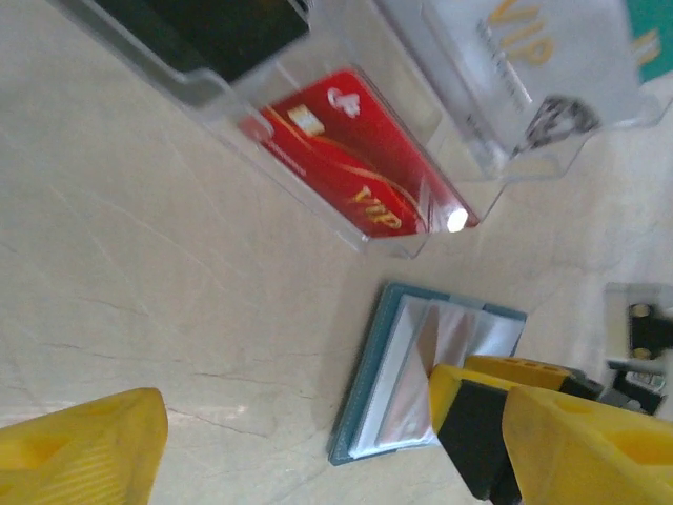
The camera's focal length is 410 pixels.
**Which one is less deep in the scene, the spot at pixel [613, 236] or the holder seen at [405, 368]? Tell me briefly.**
The holder seen at [405, 368], I think.

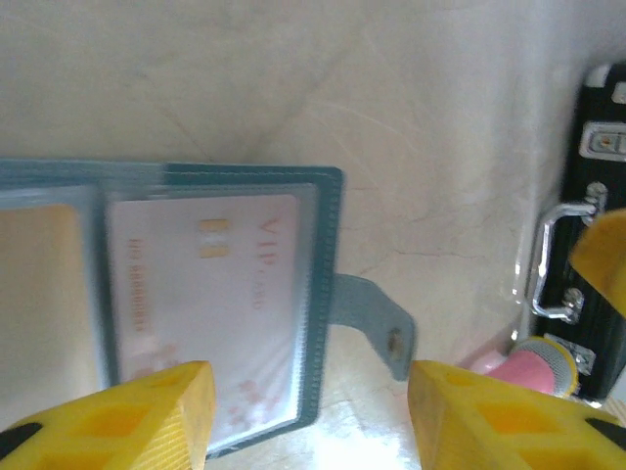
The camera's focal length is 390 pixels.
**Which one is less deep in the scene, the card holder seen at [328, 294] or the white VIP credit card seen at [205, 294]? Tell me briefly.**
The white VIP credit card, I think.

